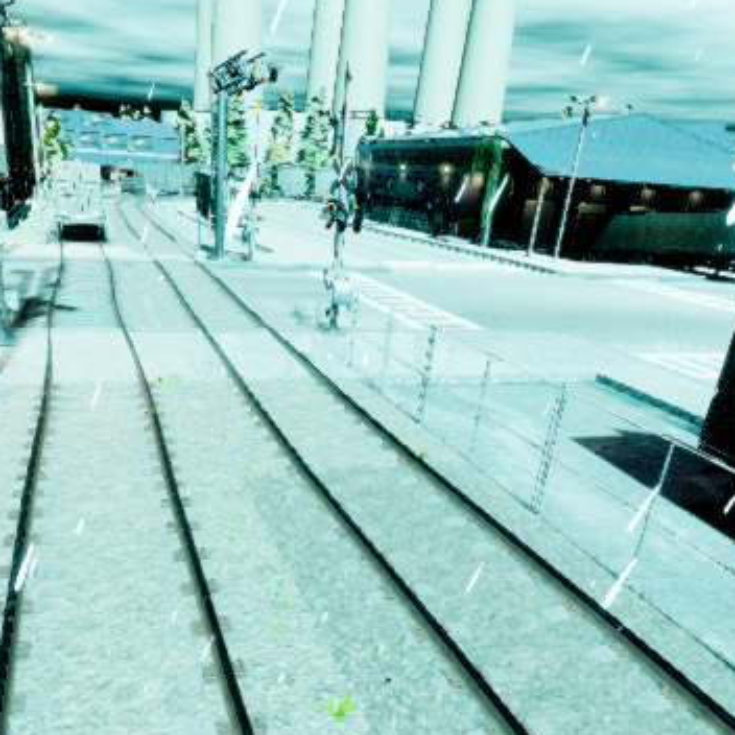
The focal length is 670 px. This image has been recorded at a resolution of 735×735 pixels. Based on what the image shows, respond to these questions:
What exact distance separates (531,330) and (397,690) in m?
20.1

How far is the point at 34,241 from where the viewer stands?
3898cm

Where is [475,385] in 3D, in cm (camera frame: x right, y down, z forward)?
(293, 62, 1928)

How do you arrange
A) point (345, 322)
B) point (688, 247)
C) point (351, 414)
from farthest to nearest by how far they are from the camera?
1. point (688, 247)
2. point (345, 322)
3. point (351, 414)

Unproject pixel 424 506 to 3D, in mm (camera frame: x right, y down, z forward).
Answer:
(889, 2224, 10477)

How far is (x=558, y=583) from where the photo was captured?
8.46 metres

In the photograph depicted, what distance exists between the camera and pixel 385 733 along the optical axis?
587 cm

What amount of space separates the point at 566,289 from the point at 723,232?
14790 mm

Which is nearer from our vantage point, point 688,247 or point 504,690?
point 504,690

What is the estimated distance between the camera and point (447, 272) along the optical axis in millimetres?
41603

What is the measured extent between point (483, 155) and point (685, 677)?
5460 centimetres

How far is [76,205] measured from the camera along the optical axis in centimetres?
3817

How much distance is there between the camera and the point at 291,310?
26363mm

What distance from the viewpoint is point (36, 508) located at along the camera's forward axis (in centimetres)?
872

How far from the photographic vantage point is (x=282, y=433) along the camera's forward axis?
12.8m

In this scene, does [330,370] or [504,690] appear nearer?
[504,690]

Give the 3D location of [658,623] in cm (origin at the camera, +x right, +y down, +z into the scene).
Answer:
(356, 317, 822)

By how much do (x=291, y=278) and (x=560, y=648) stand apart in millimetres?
28375

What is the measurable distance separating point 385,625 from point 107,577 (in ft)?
11.2

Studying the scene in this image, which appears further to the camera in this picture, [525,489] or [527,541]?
[525,489]

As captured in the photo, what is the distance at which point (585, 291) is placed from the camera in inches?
1520

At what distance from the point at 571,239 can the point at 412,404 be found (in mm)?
47949

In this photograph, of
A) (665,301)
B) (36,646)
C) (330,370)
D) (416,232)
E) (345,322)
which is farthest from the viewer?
(416,232)
